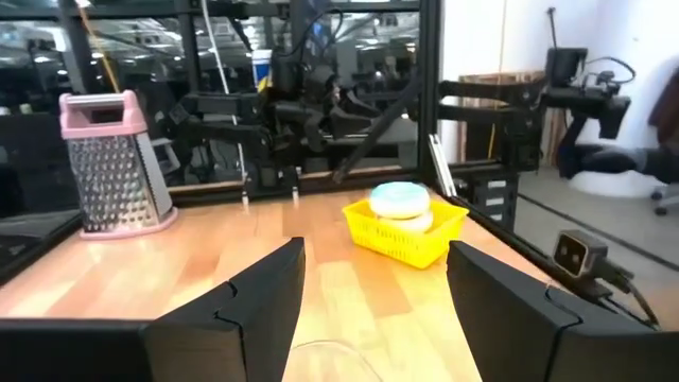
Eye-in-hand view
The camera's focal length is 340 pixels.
Estimate how much forward motion is left before the fingertips come level with the basket at (x=404, y=227). I need it in centimetres. Answer in JSON.
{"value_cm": 32}
lateral offset of the basket at (x=404, y=227) from the gripper fingers (centimetres)? Answer in JSON. Use signs: + is left.
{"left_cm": -7}
